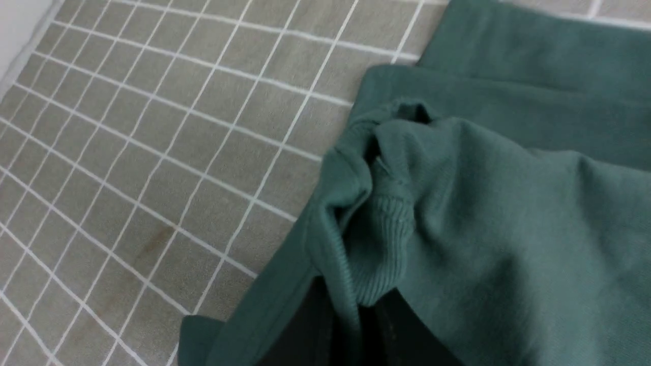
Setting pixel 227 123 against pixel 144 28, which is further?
pixel 144 28

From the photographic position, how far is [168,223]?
33.8cm

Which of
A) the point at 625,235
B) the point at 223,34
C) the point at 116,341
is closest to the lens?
the point at 625,235

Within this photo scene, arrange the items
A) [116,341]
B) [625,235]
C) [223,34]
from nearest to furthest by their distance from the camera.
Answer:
1. [625,235]
2. [116,341]
3. [223,34]

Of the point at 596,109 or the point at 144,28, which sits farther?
the point at 144,28

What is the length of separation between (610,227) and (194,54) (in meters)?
0.344

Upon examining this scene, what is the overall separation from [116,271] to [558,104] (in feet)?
1.027

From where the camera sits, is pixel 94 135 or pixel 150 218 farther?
pixel 94 135

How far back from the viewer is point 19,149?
19.24 inches

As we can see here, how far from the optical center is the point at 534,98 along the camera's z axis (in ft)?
0.751

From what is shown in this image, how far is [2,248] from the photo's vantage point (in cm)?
43.2

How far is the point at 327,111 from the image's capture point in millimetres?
304

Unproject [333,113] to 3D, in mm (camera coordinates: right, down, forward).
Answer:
(-1, -51, 301)

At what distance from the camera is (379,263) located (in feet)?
0.345

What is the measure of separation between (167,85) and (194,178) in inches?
4.34

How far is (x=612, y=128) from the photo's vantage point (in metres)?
0.207

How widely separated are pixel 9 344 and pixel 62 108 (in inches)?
9.21

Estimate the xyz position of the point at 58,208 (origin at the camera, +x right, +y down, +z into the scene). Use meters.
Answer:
(-0.246, 0.015, 0.413)

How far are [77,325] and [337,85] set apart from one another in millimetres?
260

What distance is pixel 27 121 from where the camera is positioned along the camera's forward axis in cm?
50.3

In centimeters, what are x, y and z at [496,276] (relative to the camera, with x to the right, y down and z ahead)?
(6.4, 3.4, 18.4)

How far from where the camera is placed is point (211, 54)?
1.278 ft

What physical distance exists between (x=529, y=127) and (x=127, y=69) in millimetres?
375
